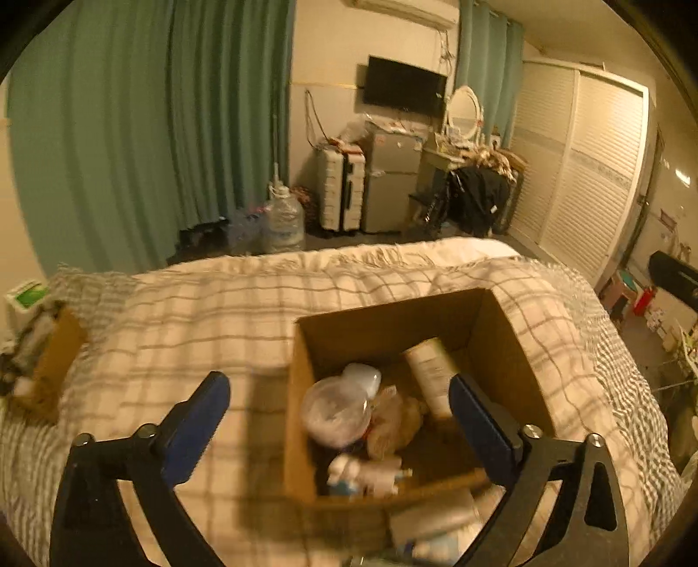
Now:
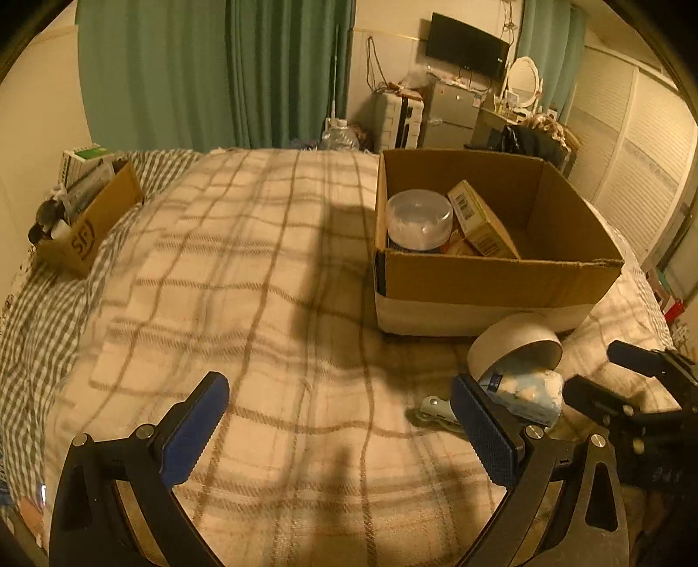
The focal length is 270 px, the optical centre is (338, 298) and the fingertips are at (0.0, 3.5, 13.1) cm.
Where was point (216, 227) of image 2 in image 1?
[154, 418]
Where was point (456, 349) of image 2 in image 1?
[386, 512]
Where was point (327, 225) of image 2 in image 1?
[254, 404]
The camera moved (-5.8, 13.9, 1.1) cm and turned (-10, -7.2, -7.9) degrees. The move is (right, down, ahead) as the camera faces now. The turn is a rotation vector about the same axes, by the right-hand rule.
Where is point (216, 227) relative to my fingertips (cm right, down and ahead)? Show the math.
Match in image 1: (154, 418)
Lens distortion: too large to triangulate
Depth ≈ 25.4 cm
Right of the camera ≈ -12.8 cm
Down from the camera ≈ -7.4 cm
From the fingertips = (right, down, depth) − fingertips = (-12.8, -7.4, 25.4) − (0.0, 3.5, 13.1) = (-12.8, -10.9, 12.3) cm
If I closed now, would that point be between the fingertips? no
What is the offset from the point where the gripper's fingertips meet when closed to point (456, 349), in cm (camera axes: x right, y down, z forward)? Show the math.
Match in image 1: (386, 512)
Lens distortion: too large to triangulate
Depth ≈ 22.5 cm
Right of the camera ≈ 10.6 cm
Down from the camera ≈ 4.6 cm
From the fingertips = (right, down, depth) − fingertips = (10.6, 4.6, 22.5) − (0.0, 3.5, 13.1) = (10.6, 1.1, 9.4) cm
If I closed now, would that point be between the fingertips? no
